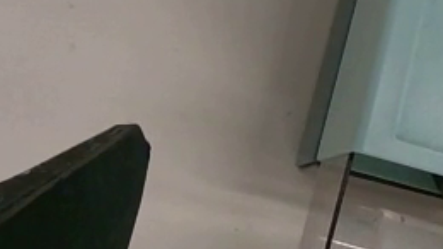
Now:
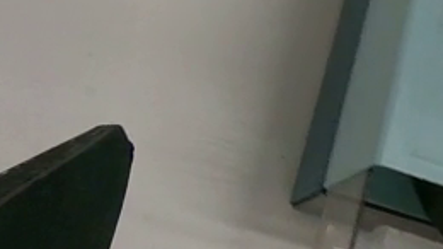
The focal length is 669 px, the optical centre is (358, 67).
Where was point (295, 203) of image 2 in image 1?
[301, 166]
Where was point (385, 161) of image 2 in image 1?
[366, 146]
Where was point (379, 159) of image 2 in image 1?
[359, 145]
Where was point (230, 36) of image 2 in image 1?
out of view
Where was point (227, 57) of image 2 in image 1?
[225, 2]
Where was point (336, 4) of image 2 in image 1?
out of view
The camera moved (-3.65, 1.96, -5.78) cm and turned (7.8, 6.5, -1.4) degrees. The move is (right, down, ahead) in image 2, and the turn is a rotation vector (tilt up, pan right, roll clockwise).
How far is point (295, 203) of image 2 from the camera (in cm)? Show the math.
Match in image 1: (301, 166)
Lens distortion: small
With the camera's turn undone = (301, 166) rotated by (-7.8, -6.5, 1.4) degrees = (217, 262)
Parallax in x = 217 - 295 = -78 px
Pixels from centre = 217 - 358 = -141 px
Depth = (focal length * move right - pixels from centre * move ahead) / parallax = (669 * (-3.65) - (-141) * (-5.78)) / (-78) = (-2441.85 - 814.98) / (-78) = -3256.83 / (-78) = 41.8 cm
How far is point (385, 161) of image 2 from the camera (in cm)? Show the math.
Match in image 1: (366, 146)
Lens distortion: small
With the camera's turn undone = (366, 146) rotated by (-7.8, -6.5, 1.4) degrees = (286, 240)
Parallax in x = 286 - 385 = -99 px
Pixels from centre = 286 - 358 = -72 px
Depth = (focal length * move right - pixels from centre * move ahead) / parallax = (669 * (-3.65) - (-72) * (-5.78)) / (-99) = (-2441.85 - 416.16) / (-99) = -2858.01 / (-99) = 28.9 cm
